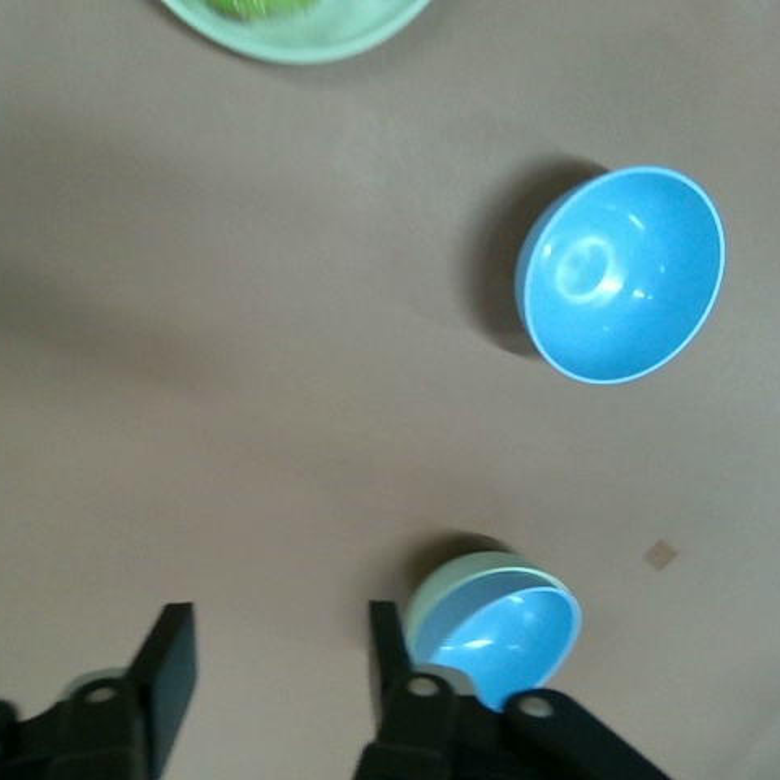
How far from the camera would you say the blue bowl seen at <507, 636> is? 0.495 metres
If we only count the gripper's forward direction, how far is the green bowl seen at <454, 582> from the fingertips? 0.276 metres
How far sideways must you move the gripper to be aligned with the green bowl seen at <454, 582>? Right by 0.104 metres
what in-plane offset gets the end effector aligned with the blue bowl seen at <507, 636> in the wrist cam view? Right by 0.156 metres; down by 0.155 metres
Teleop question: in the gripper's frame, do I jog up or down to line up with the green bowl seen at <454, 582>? Down
